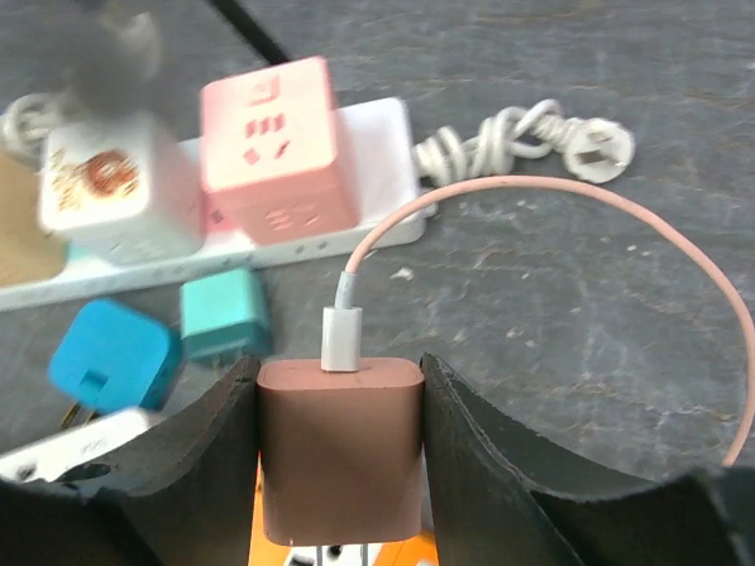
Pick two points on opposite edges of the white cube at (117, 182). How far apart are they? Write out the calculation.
Real span: about 7.1 cm
Edge pixels: (108, 120), (129, 264)
Apparent span = sqrt((129 - 108)^2 + (264 - 120)^2) = 146 px
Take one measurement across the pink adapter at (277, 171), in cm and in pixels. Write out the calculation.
Real span: about 7.9 cm
Edge pixels: (257, 71), (291, 239)
Apparent span = sqrt((291 - 257)^2 + (239 - 71)^2) = 171 px
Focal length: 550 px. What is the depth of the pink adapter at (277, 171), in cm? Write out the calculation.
Depth = focal length * real span / apparent span = 550 * 7.9 / 171 = 25.4 cm
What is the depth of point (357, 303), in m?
0.301
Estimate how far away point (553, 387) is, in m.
0.266
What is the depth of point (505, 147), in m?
0.286
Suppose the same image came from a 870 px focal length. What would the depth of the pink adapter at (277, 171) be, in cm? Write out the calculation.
Depth = focal length * real span / apparent span = 870 * 7.9 / 171 = 40.2 cm
